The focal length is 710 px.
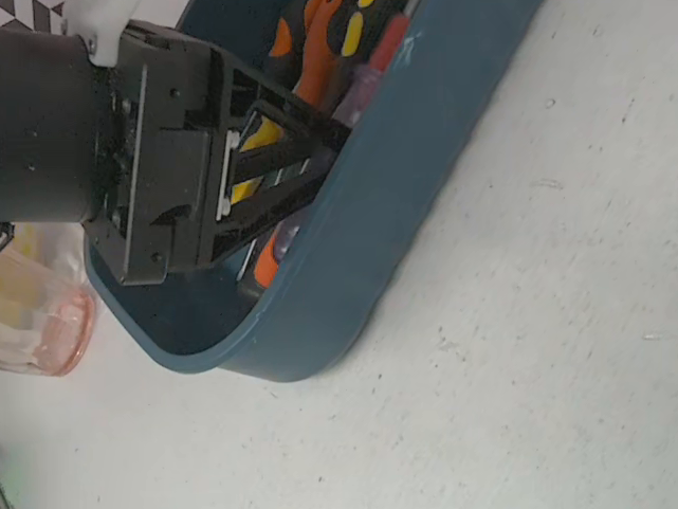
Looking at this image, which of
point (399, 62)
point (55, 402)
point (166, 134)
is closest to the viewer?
point (166, 134)

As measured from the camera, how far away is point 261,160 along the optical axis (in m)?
0.26

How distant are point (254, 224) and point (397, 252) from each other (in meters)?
0.06

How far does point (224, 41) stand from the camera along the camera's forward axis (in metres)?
0.37

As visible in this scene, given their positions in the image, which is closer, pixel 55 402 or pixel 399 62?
pixel 399 62

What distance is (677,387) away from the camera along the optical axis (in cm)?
22.1

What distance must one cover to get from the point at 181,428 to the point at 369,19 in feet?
0.65

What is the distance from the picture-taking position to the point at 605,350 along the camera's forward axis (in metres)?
0.23

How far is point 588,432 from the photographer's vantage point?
230 millimetres

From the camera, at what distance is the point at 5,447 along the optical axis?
42.1 centimetres

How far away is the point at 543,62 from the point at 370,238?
0.09 meters

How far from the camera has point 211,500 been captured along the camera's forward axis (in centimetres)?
30.9

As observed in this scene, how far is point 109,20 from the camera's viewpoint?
200mm

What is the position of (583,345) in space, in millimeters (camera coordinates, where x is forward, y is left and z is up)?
(239, -74, -26)

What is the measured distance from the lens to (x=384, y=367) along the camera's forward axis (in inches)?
10.97

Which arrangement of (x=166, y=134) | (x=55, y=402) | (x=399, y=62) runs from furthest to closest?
(x=55, y=402), (x=399, y=62), (x=166, y=134)

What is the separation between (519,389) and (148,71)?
0.496 feet

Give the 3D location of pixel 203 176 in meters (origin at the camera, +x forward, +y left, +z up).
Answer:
(0.219, 0.043, 0.023)

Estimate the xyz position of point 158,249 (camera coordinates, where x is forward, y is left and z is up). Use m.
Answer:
(0.215, 0.057, 0.001)

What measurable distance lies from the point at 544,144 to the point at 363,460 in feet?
0.41

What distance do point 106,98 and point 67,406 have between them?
0.809ft
